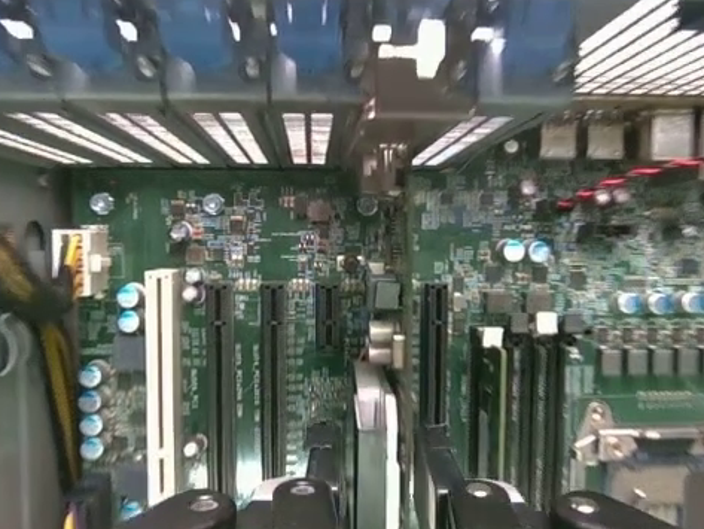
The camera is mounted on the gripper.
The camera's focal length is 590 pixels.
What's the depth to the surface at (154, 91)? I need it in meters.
0.114
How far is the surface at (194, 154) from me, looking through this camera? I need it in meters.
0.185
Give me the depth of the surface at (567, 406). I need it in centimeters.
23.2
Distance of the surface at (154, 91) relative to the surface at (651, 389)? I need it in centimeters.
21.6
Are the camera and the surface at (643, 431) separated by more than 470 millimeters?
No.
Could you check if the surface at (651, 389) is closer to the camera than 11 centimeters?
No.
